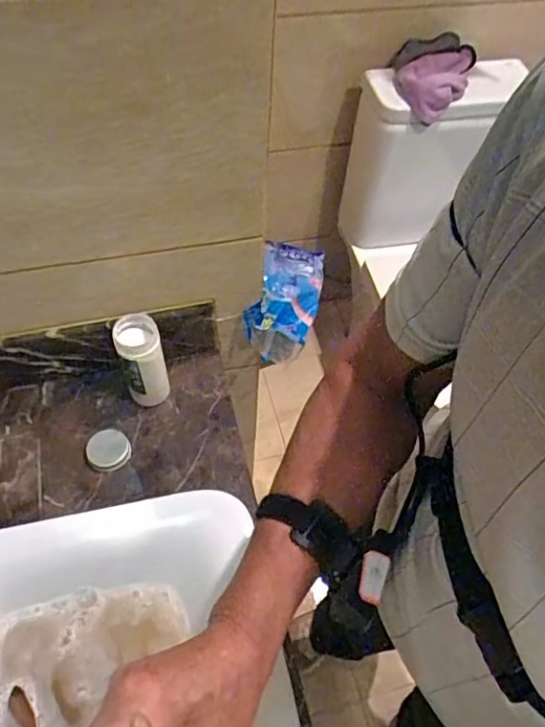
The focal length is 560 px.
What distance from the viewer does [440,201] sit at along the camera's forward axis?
1481 mm

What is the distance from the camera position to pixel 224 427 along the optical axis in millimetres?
810

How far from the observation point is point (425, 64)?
1131 millimetres

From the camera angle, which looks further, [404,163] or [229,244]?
[404,163]

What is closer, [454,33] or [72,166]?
[72,166]

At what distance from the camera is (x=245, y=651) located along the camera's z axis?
0.354 m

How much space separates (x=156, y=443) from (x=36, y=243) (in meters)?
0.308

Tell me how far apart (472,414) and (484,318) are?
5.6 centimetres

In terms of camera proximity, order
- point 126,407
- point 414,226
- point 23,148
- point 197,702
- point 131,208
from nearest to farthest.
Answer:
point 197,702
point 23,148
point 131,208
point 126,407
point 414,226

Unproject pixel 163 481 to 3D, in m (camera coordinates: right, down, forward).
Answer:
(-0.148, 0.159, 0.755)

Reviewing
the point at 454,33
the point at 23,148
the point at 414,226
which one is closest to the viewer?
the point at 23,148

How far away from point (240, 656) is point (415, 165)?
4.122 feet

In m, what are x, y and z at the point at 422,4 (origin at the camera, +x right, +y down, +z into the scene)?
(0.324, -0.779, 1.211)

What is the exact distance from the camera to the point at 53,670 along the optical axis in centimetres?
57.5

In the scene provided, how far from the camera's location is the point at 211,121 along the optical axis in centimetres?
59.3

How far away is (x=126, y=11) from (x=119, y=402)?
51.5cm

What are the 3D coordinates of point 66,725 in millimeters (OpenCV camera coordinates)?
(-203, 357, 551)

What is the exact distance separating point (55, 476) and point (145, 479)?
12.1 cm

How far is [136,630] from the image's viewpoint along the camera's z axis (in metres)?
0.609

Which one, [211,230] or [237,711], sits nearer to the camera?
[237,711]

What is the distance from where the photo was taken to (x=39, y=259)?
672 millimetres

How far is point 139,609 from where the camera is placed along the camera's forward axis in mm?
620

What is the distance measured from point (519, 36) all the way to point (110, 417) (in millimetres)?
1306
